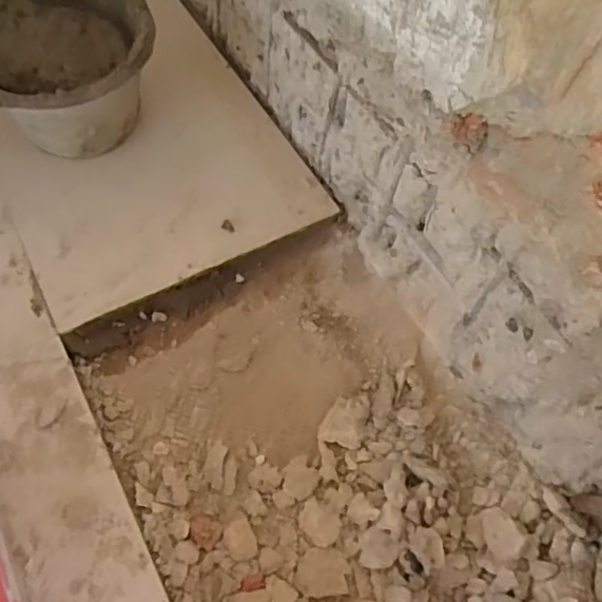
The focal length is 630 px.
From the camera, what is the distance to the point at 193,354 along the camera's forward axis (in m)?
0.798

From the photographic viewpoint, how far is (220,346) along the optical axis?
2.642 ft

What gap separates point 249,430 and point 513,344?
0.316 m

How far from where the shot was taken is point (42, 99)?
28.69 inches

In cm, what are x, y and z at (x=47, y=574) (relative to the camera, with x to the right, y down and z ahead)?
(-25.5, 27.4, 63.4)

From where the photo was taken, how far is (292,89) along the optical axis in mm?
874

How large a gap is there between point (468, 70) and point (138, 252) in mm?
485

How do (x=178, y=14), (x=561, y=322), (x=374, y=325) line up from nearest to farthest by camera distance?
(x=561, y=322), (x=374, y=325), (x=178, y=14)

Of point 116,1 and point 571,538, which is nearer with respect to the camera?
point 571,538

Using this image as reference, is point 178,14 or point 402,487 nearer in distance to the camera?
point 402,487

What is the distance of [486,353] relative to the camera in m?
0.709

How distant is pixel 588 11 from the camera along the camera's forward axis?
0.457 metres

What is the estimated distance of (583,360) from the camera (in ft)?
1.934

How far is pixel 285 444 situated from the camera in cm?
74.7

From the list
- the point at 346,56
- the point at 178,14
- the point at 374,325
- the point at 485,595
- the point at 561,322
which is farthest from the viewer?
the point at 178,14

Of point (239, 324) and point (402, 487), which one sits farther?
point (239, 324)

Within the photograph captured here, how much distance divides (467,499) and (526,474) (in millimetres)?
68

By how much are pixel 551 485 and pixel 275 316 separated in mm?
377

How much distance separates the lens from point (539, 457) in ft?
2.276

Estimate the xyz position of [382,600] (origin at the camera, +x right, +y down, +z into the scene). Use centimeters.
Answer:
(8.3, 30.8, 66.2)

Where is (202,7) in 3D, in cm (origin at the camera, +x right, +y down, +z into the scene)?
(-17.1, -51.1, 106.4)

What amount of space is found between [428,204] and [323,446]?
1.000 feet

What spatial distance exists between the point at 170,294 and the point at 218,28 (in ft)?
1.628
